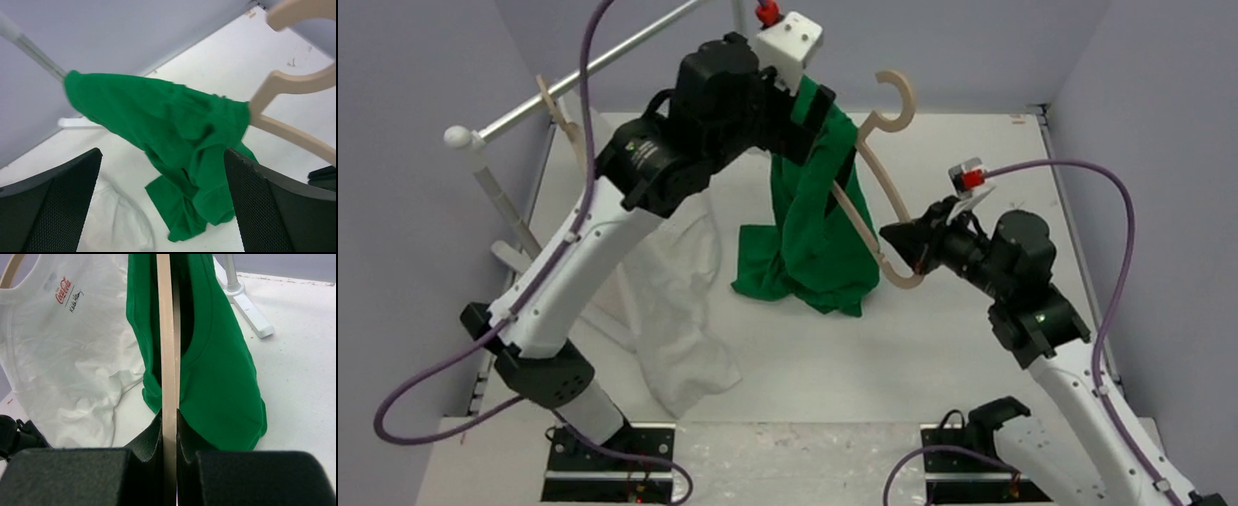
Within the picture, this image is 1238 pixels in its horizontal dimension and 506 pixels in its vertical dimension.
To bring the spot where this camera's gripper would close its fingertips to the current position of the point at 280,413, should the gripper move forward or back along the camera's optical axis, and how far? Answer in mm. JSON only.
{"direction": "forward", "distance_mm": 227}

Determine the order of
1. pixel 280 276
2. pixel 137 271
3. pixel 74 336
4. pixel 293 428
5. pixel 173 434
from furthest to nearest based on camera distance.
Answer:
pixel 280 276
pixel 74 336
pixel 293 428
pixel 137 271
pixel 173 434

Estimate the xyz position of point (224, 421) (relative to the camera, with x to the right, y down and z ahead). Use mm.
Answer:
(69, 50, 274)

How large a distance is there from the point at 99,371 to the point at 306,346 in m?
0.46

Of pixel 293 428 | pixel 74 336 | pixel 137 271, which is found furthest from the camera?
pixel 74 336

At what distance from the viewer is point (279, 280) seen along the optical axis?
0.53 metres

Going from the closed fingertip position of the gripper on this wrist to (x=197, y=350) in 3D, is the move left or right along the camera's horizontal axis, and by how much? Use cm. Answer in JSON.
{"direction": "right", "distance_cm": 2.6}

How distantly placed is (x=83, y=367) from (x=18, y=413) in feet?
1.14

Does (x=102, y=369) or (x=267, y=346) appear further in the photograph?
(x=102, y=369)

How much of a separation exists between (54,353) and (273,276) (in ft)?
1.90

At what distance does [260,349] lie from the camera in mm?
455

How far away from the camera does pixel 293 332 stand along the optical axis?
0.45 meters

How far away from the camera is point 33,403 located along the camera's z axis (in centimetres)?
42.6

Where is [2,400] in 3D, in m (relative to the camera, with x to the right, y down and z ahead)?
(-0.588, 0.059, 0.706)

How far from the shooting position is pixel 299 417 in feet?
1.18

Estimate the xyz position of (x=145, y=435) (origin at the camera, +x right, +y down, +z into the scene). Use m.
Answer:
(-0.013, 0.024, 0.097)

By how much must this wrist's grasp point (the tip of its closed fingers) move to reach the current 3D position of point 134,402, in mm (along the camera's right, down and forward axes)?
(-89, 29, 359)

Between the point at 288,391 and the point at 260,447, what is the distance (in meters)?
0.12

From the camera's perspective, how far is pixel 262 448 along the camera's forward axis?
359 mm

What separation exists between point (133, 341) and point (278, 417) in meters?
0.39

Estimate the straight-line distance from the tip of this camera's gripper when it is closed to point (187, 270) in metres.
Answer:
0.10

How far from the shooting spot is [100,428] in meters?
0.47

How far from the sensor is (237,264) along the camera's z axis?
62.5cm

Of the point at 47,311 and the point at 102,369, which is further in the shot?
the point at 102,369

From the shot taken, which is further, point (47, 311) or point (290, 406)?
point (47, 311)

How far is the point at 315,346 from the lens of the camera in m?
0.41

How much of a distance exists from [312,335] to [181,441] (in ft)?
1.52
